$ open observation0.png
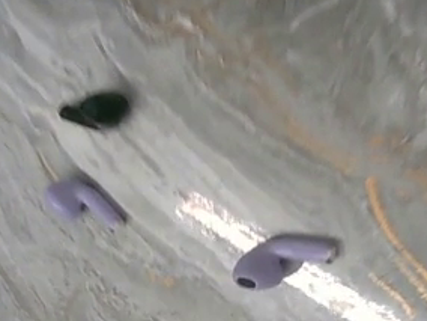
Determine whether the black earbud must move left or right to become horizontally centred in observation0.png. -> right
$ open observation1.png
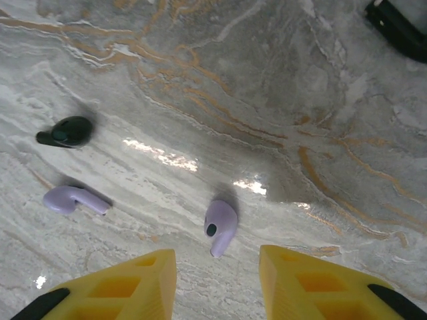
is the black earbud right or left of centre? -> left
